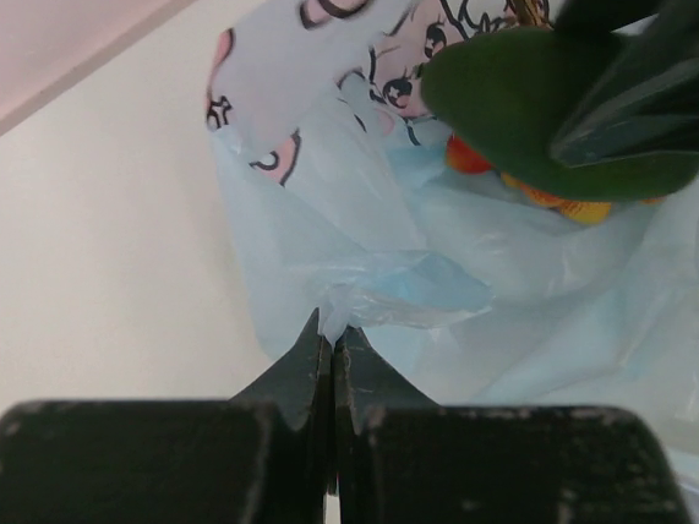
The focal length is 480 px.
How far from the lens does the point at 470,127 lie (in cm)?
18.2

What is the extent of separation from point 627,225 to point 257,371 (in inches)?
10.90

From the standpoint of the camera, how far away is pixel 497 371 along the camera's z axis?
31.6cm

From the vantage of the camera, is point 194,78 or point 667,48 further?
point 194,78

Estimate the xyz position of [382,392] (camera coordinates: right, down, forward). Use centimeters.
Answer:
(0.6, 2.3, 8.4)

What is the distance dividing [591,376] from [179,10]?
470mm

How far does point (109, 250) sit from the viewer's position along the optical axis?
15.61 inches

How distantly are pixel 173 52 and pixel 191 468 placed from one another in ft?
1.578

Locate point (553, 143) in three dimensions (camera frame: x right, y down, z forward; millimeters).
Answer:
(68, -40, 161)

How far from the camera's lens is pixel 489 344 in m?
0.323

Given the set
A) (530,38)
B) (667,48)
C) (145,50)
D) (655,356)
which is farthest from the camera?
(145,50)

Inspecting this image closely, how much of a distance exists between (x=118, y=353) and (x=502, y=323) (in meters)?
0.293

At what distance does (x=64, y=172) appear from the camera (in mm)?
427

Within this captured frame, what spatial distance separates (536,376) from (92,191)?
1.280 feet

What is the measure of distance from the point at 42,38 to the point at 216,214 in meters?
0.234

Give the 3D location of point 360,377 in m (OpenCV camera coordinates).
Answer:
(0.002, 0.022, 0.091)

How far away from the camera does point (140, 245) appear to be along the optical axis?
0.392m

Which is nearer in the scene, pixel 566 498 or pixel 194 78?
pixel 566 498

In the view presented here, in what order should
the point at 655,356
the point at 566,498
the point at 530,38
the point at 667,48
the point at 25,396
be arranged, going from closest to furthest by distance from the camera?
the point at 566,498 → the point at 667,48 → the point at 530,38 → the point at 655,356 → the point at 25,396

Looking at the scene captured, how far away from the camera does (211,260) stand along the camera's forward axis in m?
0.377

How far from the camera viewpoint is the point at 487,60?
6.82 inches

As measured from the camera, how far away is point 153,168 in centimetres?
40.9

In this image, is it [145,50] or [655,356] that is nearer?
[655,356]
